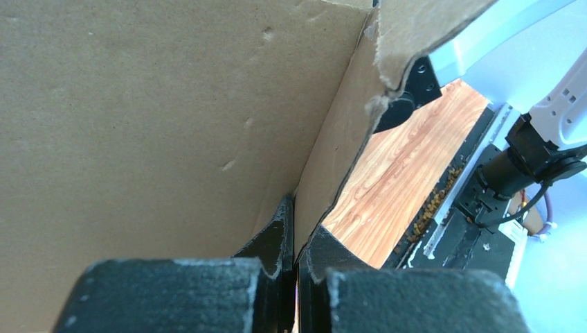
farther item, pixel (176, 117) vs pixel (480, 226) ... pixel (480, 226)
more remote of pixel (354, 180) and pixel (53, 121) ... pixel (354, 180)
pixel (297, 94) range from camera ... 4.8 in
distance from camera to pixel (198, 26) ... 4.2 in
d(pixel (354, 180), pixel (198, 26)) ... 12.8 in
